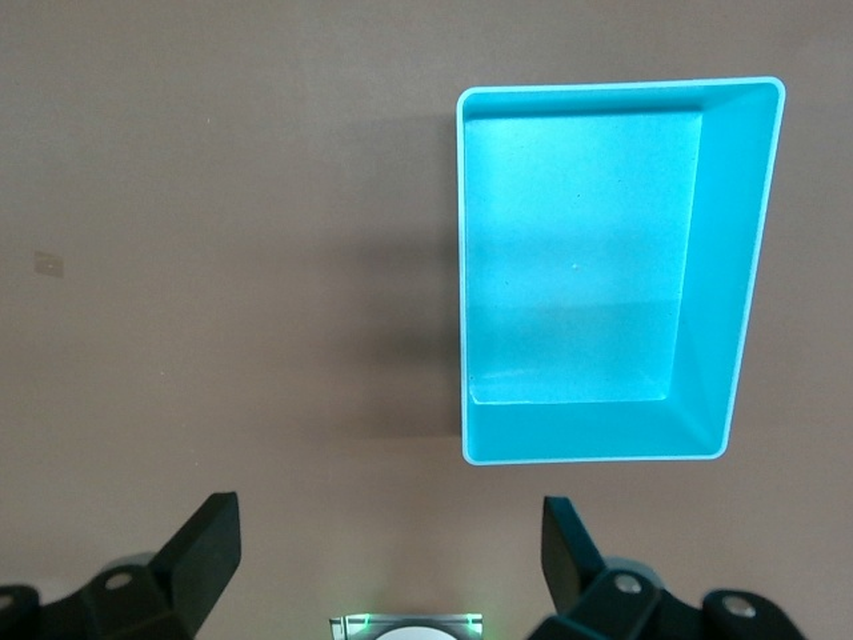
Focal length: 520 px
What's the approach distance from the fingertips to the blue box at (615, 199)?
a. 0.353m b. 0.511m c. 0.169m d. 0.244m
a.
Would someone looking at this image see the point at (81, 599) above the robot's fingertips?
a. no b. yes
a.
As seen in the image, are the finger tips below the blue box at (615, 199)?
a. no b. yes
b.
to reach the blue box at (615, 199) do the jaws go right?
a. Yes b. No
a.
